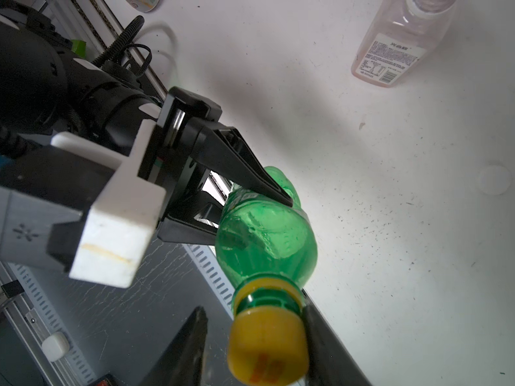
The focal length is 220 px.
After turning the image a quarter turn counterclockwise, would the bottle at (407, 31) sit below or above the yellow cap at (267, 347)?
=> above
Numbering them 1 and 2 from the left in this photo, which gets number 1, the bottle at (407, 31) or the yellow cap at (267, 347)?
=> the yellow cap
